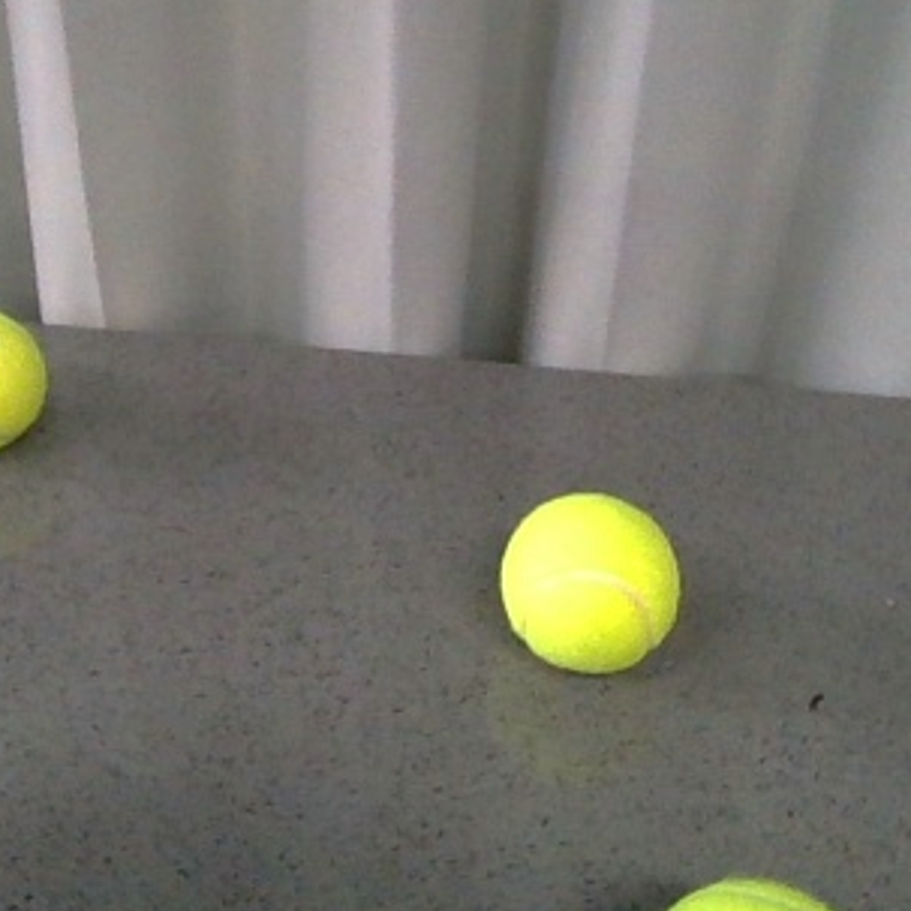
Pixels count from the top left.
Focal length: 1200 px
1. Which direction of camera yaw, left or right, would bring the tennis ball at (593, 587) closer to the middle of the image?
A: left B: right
B: right
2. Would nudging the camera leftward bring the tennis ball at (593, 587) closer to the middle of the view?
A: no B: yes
A: no
